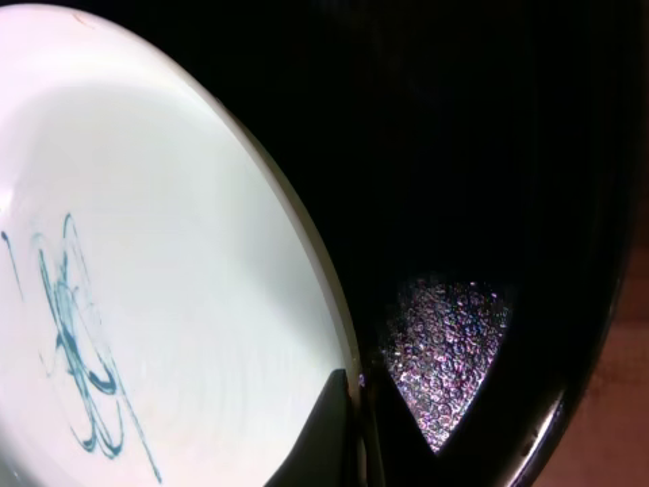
- The black tray located at column 487, row 149 is how far from the camera?
- around 4in
- farther from camera: the surface at column 104, row 437 or the surface at column 441, row 286?
- the surface at column 104, row 437
- How far is the scribbled mint plate located at column 176, row 230 from me, looking through this camera?
- around 5in
- How far away from the viewer does the surface at column 459, row 352 sit?
- around 5in
